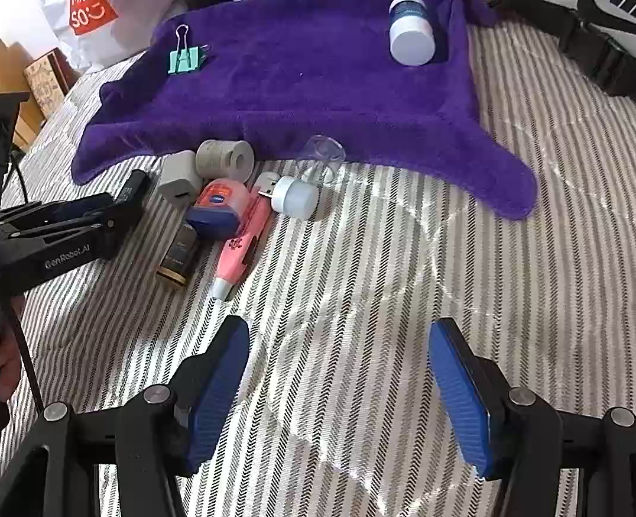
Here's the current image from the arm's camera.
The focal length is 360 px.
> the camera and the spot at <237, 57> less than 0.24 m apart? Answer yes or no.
No
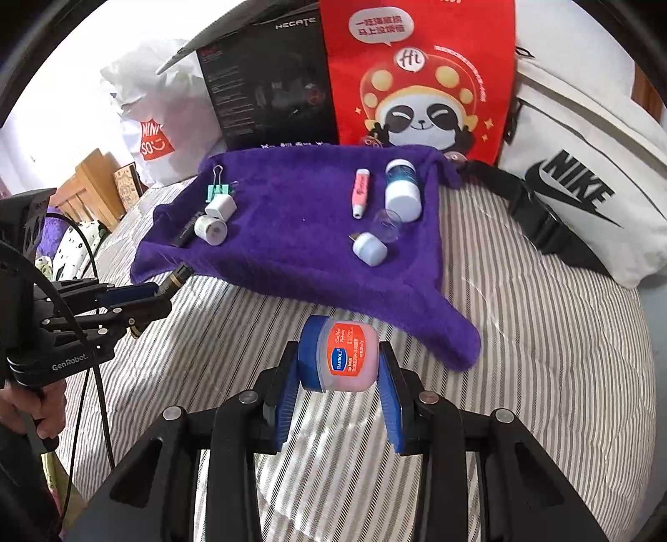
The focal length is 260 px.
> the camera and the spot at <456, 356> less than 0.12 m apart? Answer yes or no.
No
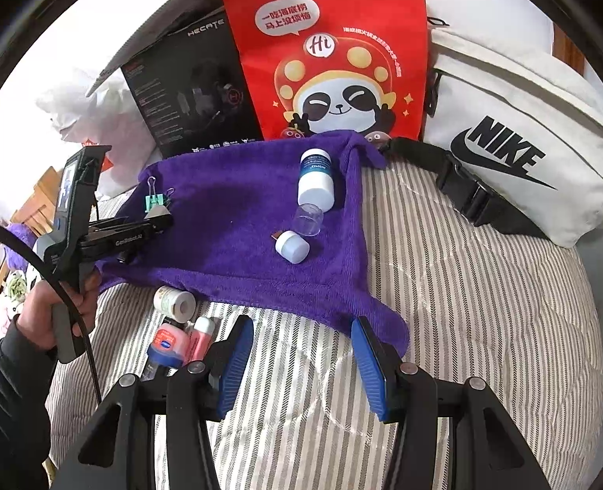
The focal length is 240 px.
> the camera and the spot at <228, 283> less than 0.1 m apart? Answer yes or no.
No
